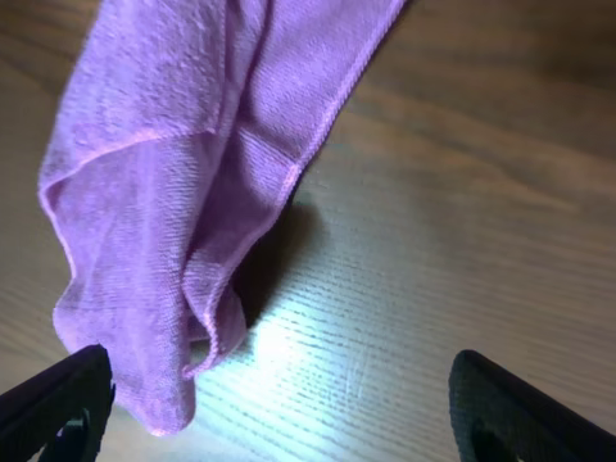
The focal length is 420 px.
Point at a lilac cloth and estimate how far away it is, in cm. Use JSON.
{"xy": [211, 85], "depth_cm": 18.5}
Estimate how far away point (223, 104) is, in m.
0.196
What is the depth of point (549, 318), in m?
0.182
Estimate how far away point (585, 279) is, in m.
0.175
